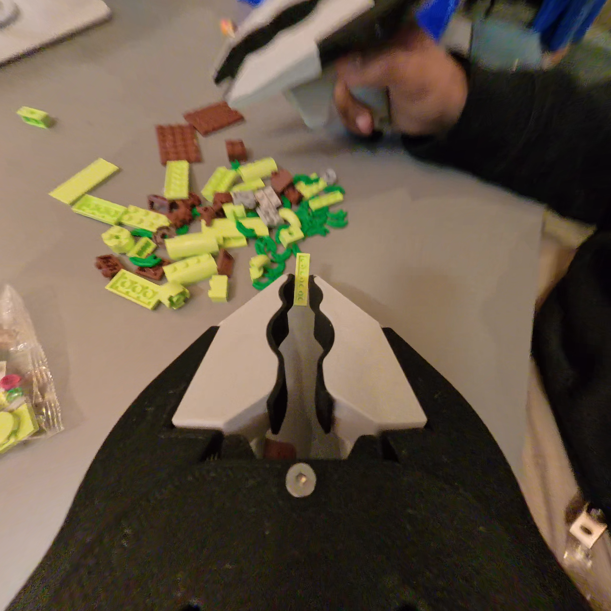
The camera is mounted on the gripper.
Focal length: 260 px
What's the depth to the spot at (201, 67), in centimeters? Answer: 28.1 cm
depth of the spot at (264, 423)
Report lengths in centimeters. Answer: 7.0 cm
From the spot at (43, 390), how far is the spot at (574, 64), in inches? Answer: 145.6 in
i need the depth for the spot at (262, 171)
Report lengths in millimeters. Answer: 221 mm
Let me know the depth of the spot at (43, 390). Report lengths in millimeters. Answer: 133 mm
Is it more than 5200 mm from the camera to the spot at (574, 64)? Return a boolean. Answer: false
